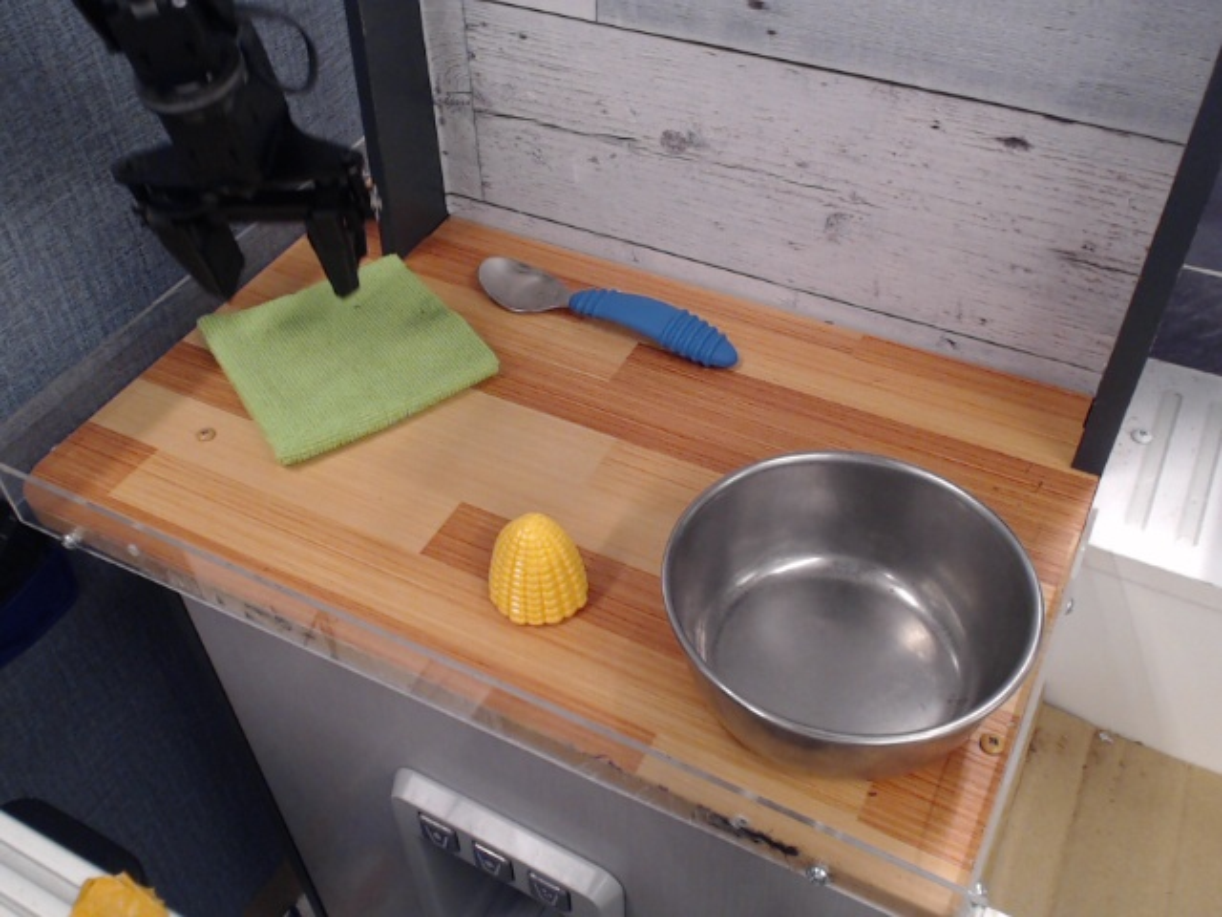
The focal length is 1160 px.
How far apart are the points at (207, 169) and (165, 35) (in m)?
0.06
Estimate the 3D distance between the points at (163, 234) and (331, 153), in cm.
8.0
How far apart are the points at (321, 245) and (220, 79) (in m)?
0.08
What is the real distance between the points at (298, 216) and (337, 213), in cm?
2.4
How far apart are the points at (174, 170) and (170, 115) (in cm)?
5.0
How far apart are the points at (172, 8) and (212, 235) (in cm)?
12.1
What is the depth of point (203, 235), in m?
0.48
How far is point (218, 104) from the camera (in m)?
0.41
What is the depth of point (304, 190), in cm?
46.9
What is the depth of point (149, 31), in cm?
39.2
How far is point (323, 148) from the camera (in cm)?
45.5
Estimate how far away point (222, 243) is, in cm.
50.1
